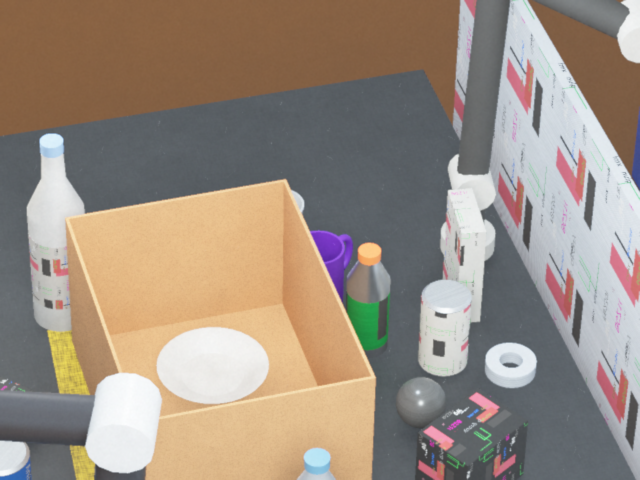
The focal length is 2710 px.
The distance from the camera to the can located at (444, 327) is 3.58 m.
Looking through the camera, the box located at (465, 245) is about 3.64 m away.
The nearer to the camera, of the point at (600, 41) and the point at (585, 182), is the point at (585, 182).
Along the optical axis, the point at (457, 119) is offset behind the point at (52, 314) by 0.57 m.
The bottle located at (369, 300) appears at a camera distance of 3.60 m.
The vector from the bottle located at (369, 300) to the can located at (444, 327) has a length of 0.11 m.
